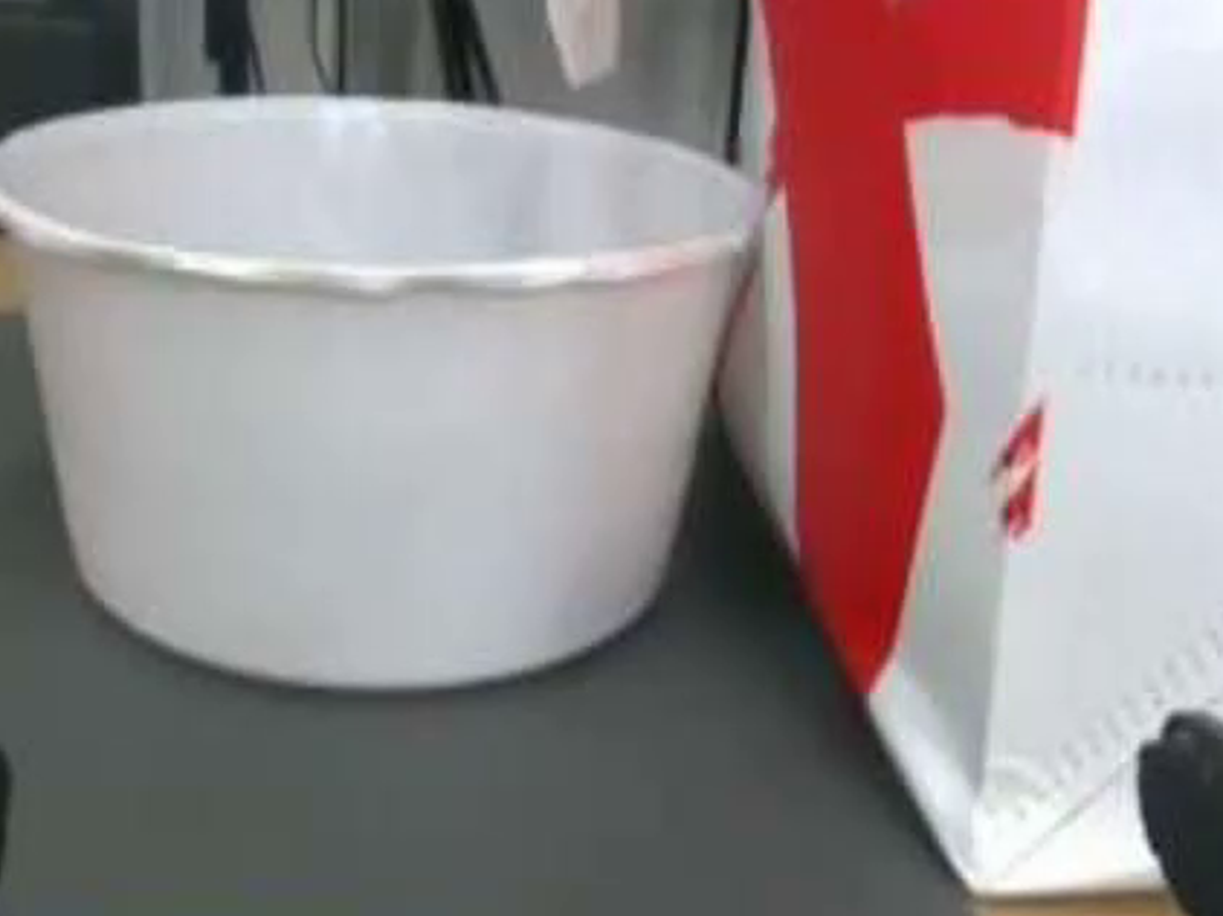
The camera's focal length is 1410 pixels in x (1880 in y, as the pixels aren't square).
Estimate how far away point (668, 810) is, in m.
0.34
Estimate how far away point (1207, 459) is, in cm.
28.7
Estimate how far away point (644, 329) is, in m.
0.35
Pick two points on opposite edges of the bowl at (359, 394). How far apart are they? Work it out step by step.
Physical size ≈ 18.4 cm
Opposite edges: (35, 385), (707, 404)
Size in pixels = √((707 - 35)² + (404 - 385)²) = 672 px
